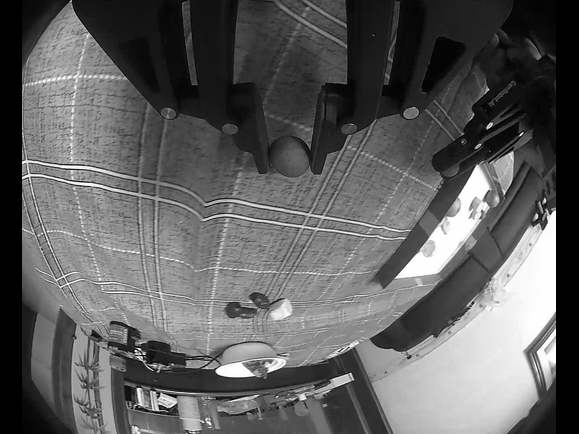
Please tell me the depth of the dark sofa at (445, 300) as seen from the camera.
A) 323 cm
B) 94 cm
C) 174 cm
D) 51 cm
B)
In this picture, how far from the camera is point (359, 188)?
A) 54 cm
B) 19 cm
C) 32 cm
B)
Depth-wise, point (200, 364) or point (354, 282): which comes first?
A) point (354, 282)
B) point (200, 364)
A)
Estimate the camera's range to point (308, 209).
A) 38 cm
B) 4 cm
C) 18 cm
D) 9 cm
C)
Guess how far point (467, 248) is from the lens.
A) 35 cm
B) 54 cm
A)
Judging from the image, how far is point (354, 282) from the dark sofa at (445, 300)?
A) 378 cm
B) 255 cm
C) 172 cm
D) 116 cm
D)
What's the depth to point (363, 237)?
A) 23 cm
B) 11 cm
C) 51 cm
A)
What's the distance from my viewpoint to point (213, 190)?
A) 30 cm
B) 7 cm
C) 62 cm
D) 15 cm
D)
